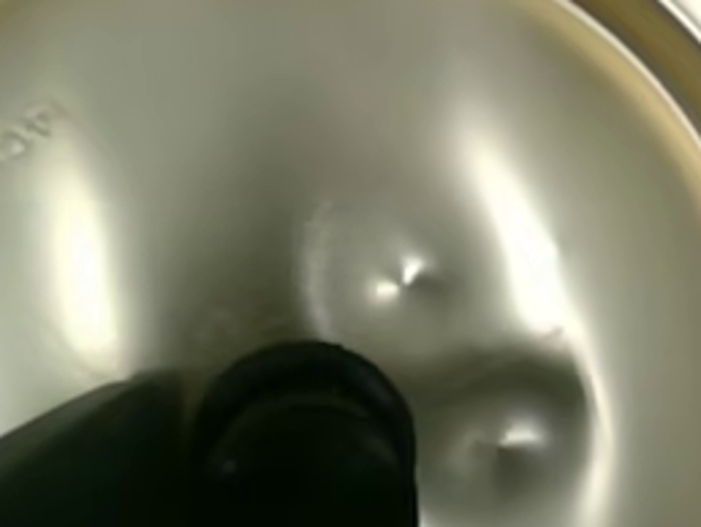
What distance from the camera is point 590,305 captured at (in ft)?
0.48

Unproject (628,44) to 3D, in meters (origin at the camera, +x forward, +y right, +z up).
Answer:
(0.143, 0.039, 0.031)

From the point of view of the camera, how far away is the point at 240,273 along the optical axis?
0.486 ft

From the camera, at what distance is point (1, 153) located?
0.15 m

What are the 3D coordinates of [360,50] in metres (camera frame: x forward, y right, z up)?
(0.144, 0.001, 0.029)

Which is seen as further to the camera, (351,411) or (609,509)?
(609,509)

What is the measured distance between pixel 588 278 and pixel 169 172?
5.8 centimetres

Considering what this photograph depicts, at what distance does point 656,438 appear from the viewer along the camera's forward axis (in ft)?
0.48

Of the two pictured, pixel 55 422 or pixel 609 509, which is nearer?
pixel 55 422

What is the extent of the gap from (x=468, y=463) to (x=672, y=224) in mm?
43

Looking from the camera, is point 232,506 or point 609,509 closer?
point 232,506

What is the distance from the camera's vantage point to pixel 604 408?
5.78 inches

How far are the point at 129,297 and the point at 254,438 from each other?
3.5 centimetres

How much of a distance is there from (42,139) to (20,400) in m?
0.03

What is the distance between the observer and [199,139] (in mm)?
146

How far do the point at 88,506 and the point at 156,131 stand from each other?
0.05m

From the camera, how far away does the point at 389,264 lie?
0.482 feet

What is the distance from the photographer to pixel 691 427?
14.7 centimetres

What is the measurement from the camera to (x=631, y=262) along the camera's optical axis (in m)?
0.14

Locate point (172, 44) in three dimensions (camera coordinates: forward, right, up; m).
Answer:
(0.145, -0.023, 0.029)
